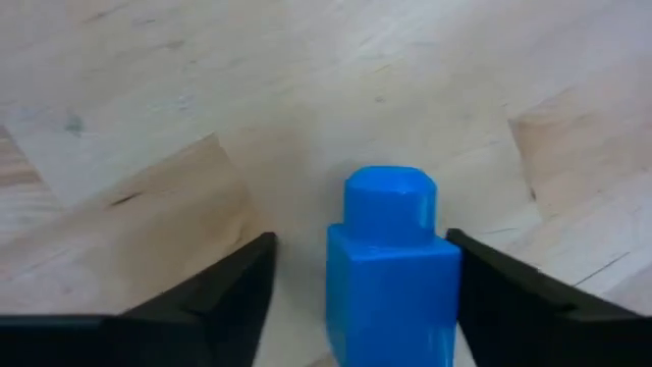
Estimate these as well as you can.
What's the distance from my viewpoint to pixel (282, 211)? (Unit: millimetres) I'd estimate 109 mm.
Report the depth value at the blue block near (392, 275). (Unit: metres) 0.083 m from the camera.
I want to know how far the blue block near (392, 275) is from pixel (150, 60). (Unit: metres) 0.090 m or so.
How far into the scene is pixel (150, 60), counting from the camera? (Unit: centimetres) 9.4 cm or so.
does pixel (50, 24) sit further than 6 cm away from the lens Yes.
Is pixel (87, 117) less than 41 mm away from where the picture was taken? No.
